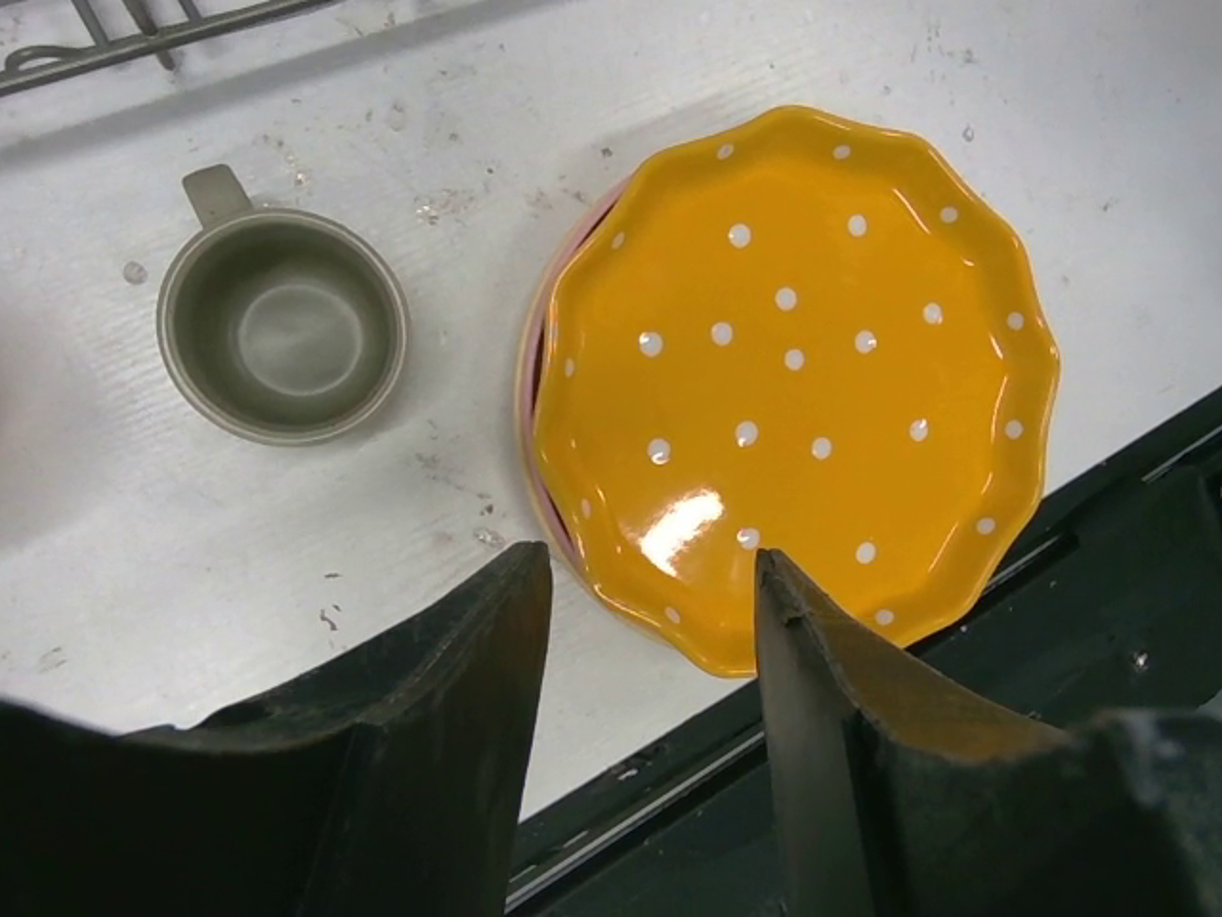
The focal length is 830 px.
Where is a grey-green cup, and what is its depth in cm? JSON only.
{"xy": [281, 316], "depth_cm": 27.3}
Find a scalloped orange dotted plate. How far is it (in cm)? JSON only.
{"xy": [804, 363], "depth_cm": 29.7}
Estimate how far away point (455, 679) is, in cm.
8.7
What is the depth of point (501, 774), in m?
0.109
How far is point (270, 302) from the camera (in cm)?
27.0
